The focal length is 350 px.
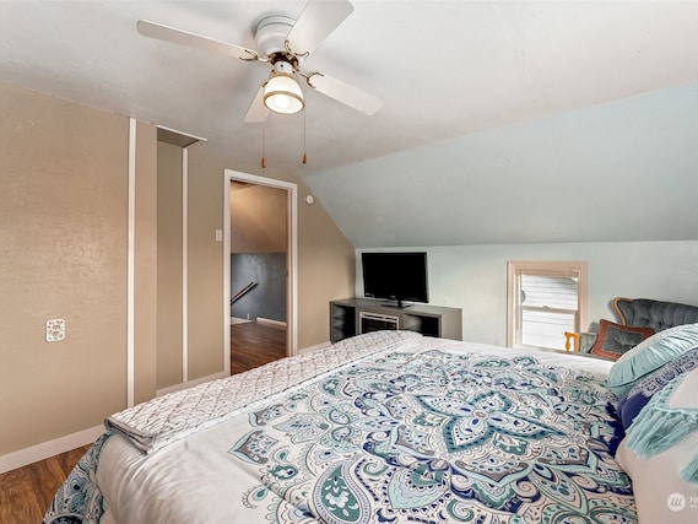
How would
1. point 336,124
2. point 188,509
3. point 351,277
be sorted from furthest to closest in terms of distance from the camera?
point 351,277 > point 336,124 > point 188,509

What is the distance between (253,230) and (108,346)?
11.8 feet

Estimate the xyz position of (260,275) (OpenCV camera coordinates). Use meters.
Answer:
(-1.60, 0.25, 6.43)

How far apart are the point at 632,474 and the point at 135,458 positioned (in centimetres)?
140

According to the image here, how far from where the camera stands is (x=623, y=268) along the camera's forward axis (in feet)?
9.86

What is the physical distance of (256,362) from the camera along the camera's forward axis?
4181 mm

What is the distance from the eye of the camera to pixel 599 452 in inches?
39.7

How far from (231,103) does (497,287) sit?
10.2 feet

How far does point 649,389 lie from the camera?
3.59 ft

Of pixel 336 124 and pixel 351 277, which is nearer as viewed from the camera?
pixel 336 124

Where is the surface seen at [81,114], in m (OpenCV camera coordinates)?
(-1.76, -0.97, 2.38)

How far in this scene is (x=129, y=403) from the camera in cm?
259

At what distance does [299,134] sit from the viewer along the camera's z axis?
288 centimetres

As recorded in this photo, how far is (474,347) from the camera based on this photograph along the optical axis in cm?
215

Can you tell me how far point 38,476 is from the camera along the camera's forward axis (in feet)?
6.86

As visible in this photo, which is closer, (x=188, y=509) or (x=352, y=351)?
(x=188, y=509)

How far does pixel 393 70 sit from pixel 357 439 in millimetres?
1781

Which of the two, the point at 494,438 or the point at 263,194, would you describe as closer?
the point at 494,438

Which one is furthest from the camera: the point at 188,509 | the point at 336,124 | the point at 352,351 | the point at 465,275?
the point at 465,275

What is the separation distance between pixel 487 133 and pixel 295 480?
2.69 metres

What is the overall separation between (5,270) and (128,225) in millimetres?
685

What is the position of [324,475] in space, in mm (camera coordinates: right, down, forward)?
(-64, 577, 942)

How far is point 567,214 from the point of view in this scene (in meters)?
3.03
